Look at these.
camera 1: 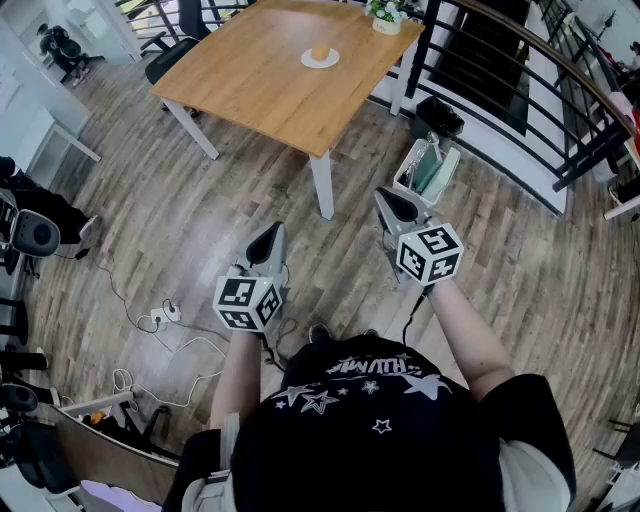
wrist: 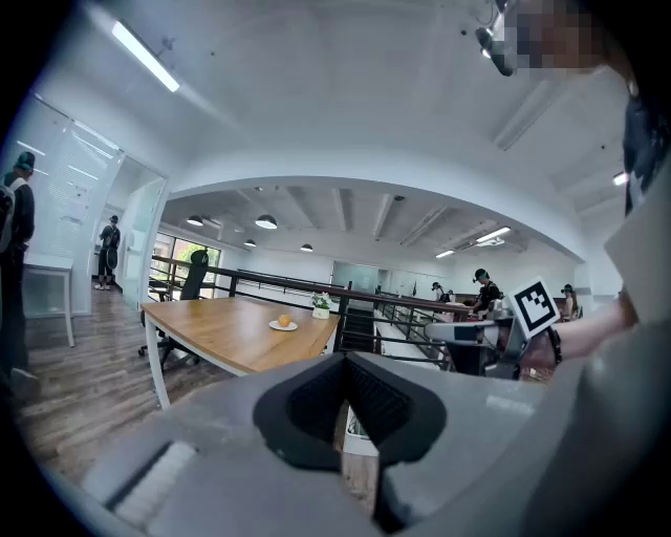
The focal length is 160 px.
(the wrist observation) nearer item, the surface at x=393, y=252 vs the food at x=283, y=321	the food at x=283, y=321
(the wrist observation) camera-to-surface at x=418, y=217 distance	4.2 m
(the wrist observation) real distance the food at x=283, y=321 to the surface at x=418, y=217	4.7 m
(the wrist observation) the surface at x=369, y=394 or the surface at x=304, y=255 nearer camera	the surface at x=369, y=394
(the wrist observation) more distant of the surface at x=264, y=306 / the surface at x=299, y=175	the surface at x=299, y=175
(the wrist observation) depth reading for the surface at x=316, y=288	1.4 m
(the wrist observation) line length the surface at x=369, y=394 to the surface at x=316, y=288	1.4 m
